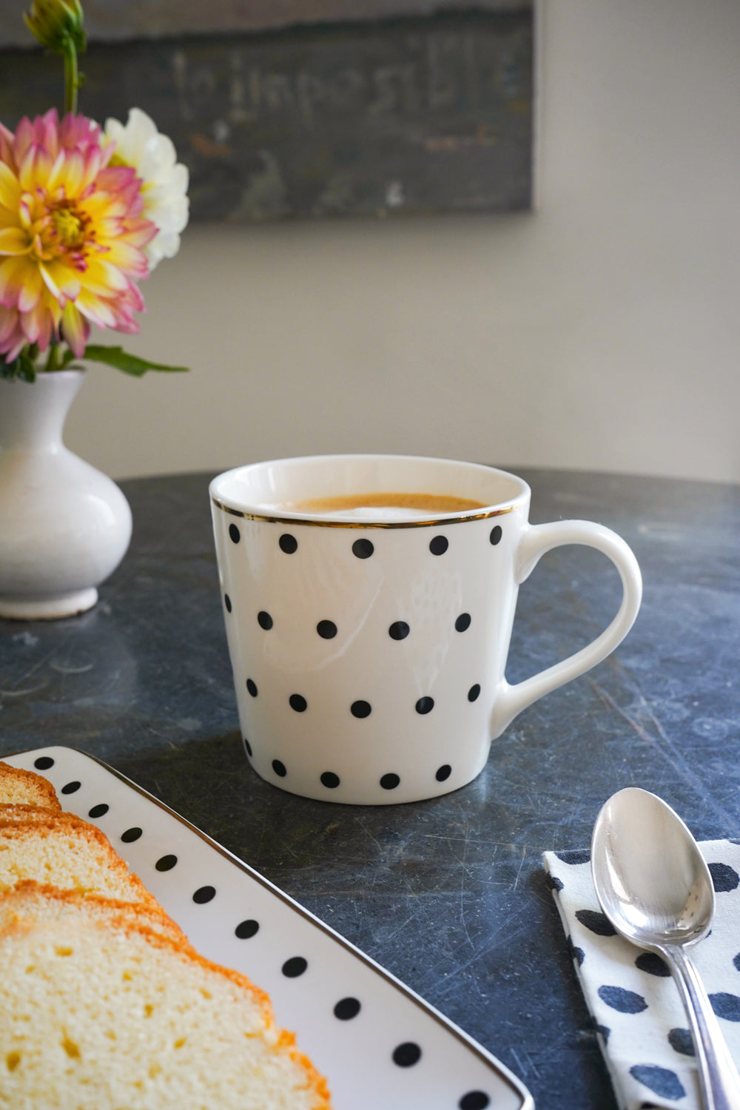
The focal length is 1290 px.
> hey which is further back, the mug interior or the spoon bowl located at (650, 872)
The mug interior.
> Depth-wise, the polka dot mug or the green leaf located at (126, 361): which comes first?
The polka dot mug.
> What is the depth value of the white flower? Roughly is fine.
~49 centimetres.
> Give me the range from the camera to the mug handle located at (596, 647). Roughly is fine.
~36 centimetres.
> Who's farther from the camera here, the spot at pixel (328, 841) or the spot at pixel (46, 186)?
The spot at pixel (46, 186).
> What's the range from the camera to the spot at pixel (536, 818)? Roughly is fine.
~34 centimetres.
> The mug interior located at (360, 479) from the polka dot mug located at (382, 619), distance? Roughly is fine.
~8 centimetres.
